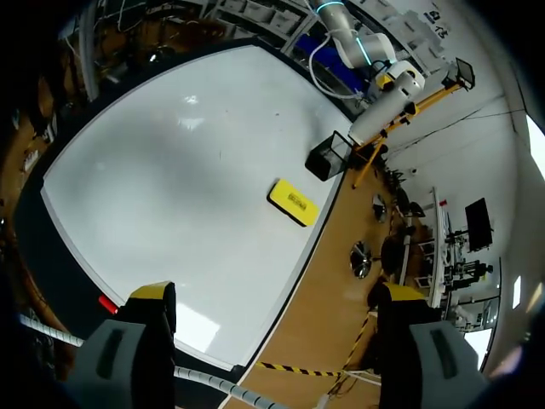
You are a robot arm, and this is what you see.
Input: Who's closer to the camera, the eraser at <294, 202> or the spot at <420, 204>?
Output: Looks like the eraser at <294, 202>.
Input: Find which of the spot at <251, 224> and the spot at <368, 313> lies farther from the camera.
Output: The farther one is the spot at <368, 313>.
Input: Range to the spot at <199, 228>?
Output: The camera is 28.5 cm from the spot at <199, 228>.
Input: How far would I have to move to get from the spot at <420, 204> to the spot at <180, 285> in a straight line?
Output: 363.6 cm or so.
